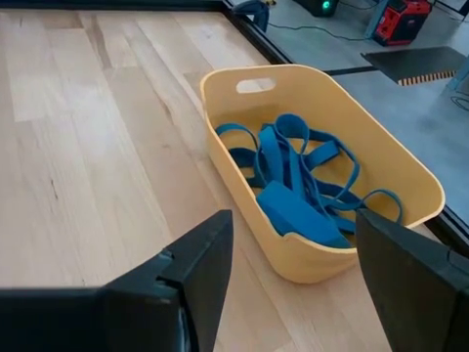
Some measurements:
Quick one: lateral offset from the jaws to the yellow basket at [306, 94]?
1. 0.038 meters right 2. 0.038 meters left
1

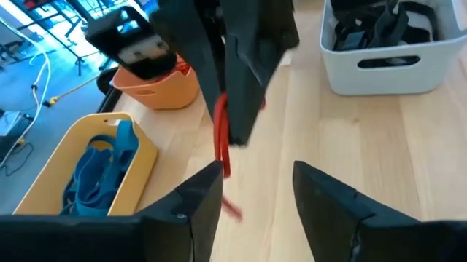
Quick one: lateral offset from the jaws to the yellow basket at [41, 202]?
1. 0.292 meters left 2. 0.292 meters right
1

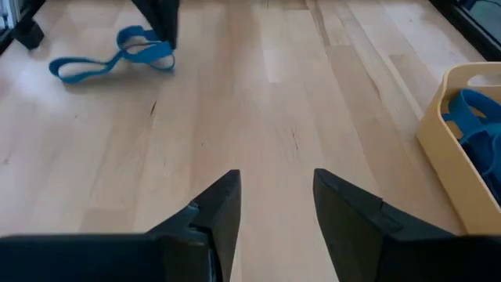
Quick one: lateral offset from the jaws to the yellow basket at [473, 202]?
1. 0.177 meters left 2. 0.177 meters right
2

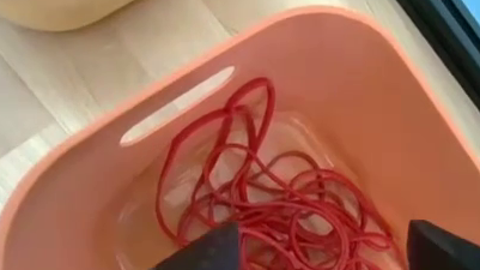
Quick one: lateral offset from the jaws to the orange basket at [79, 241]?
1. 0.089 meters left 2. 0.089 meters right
1

